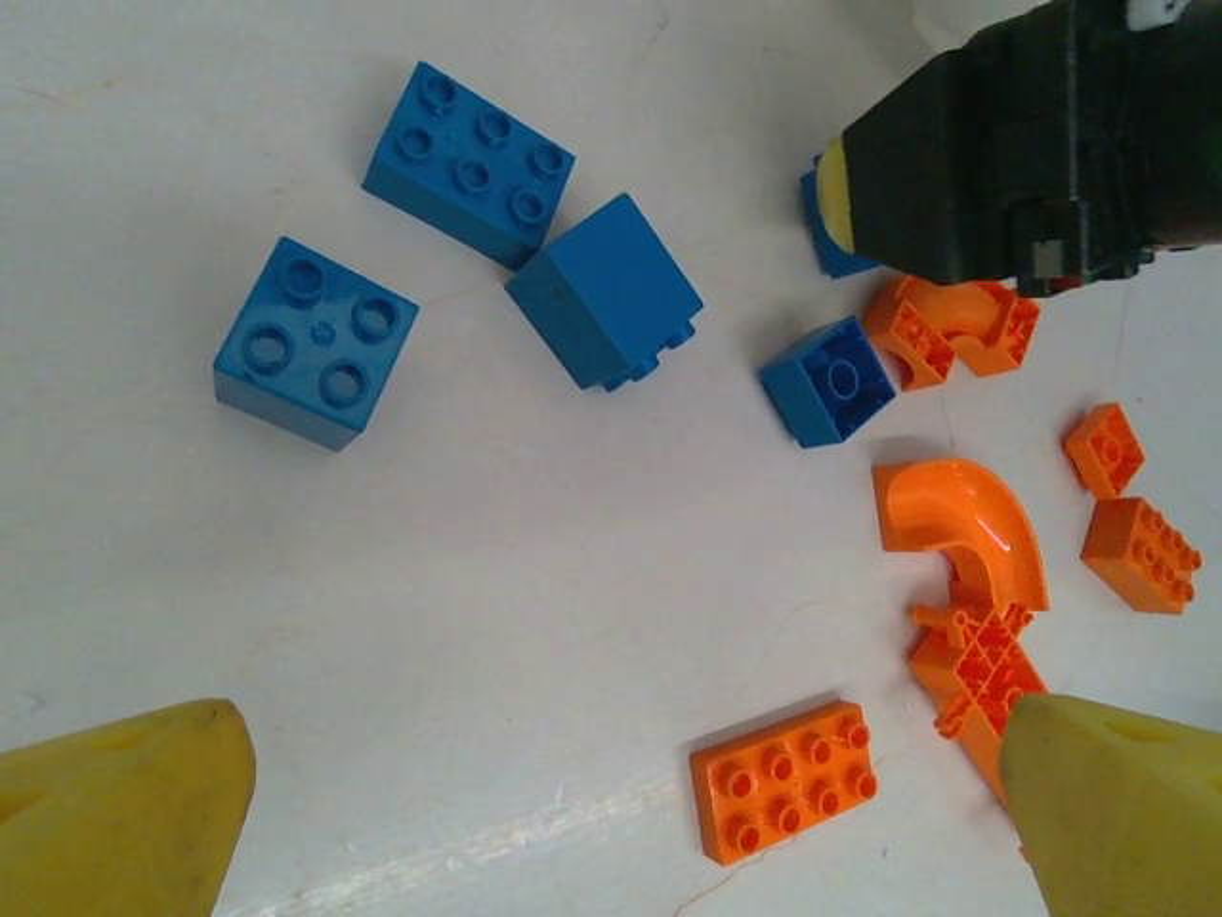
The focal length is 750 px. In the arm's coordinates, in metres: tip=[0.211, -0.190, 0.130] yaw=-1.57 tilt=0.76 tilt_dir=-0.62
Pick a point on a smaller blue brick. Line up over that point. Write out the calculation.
Smaller blue brick: pixel (827, 381)
Going straight down, the gripper lands at: (408, 652)
Gap right in the picture ≈ 0.125 m
Gap up in the picture ≈ 0.080 m
Picture right, in the arm's axes = (cos(yaw), sin(yaw)) = (cos(-1.57), sin(-1.57)) = (0.001, -1.000)
Picture up, in the arm's axes = (-sin(yaw), cos(yaw)) = (1.000, 0.001)
Move = gap right × picture right + gap up × picture up = 0.125 × (0.001, -1.000) + 0.080 × (1.000, 0.001) = (0.080, -0.125) m
Target = tip + move = (0.211, -0.190) + (0.080, -0.125) = (0.291, -0.315) m
Distance to move = √(0.080² + (-0.125)²) = 0.148 m
Already lined up (within 0.02 m)? 0.148 ≥ 0.02, so no
